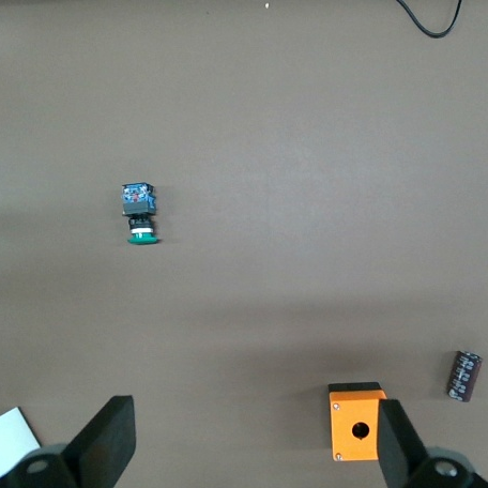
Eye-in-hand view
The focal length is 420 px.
Compared with the fingertips, the orange box at (354, 401) sits off to the side by ten centimetres to the right.
Moving straight along its axis, the tool tip reaches the level of the orange box at (354, 401) after thirty-four centimetres.
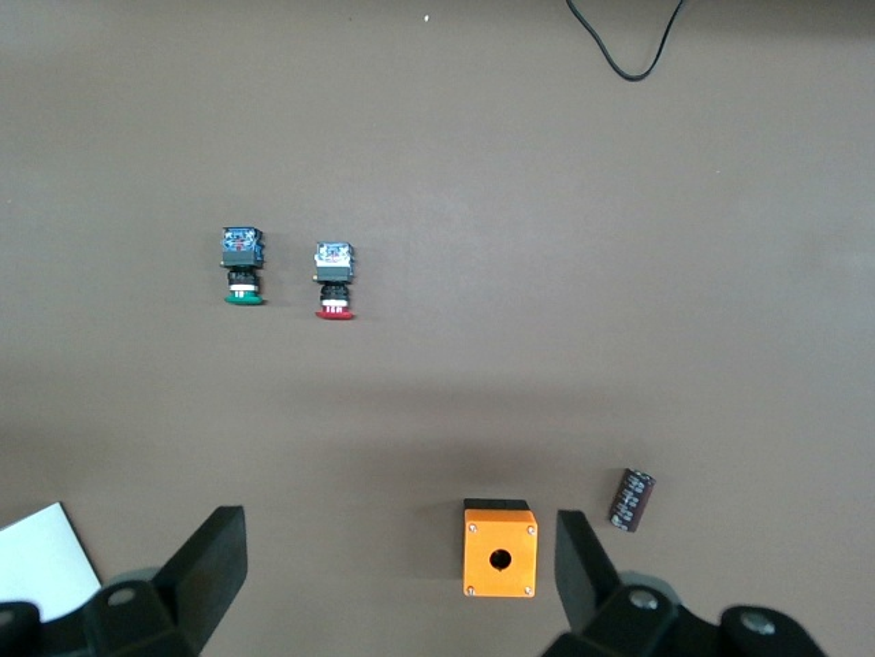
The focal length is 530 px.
Compared with the fingertips, the orange box at (499, 526) sits off to the side by seven centimetres to the right.
Moving straight along its axis, the tool tip reaches the level of the orange box at (499, 526) after thirty-six centimetres.
